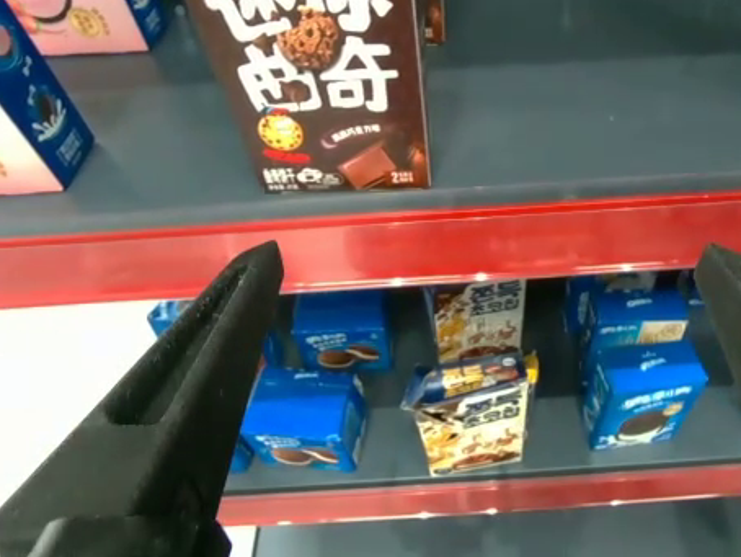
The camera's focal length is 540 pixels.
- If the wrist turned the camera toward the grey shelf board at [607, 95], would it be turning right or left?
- Right.
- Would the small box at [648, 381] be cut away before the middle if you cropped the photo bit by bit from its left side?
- No.
